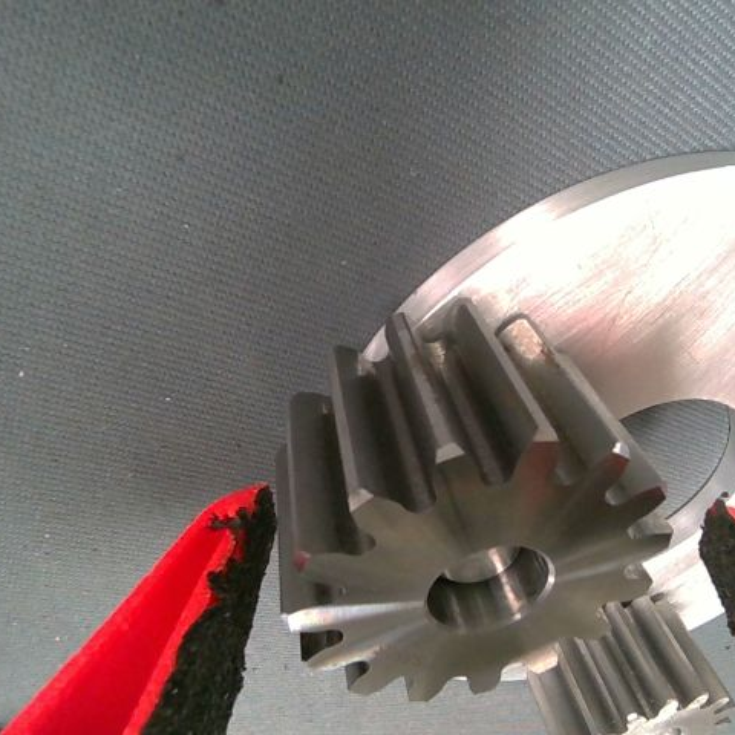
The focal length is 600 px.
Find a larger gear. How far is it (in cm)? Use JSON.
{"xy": [469, 501], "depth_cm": 6.3}
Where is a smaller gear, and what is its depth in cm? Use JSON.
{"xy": [642, 680], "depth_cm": 12.9}
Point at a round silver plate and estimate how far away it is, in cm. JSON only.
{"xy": [689, 276], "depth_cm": 9.2}
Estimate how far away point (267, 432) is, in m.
0.100
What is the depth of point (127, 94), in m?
0.067
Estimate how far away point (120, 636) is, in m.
0.064
